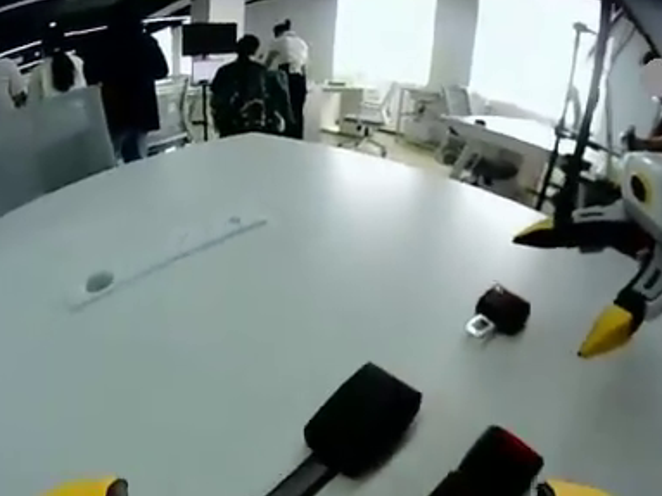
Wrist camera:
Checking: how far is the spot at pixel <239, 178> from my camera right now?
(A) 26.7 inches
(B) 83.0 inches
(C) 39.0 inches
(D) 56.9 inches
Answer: (A) 26.7 inches
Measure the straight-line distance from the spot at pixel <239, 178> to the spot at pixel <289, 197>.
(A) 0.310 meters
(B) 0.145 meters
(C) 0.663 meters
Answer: (B) 0.145 meters
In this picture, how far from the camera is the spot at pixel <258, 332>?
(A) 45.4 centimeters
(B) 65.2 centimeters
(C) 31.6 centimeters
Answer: (C) 31.6 centimeters
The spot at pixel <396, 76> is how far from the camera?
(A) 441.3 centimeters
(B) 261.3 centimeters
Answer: (A) 441.3 centimeters
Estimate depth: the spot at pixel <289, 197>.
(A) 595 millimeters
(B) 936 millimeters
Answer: (A) 595 millimeters
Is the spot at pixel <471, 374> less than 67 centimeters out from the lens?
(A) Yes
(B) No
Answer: (A) Yes
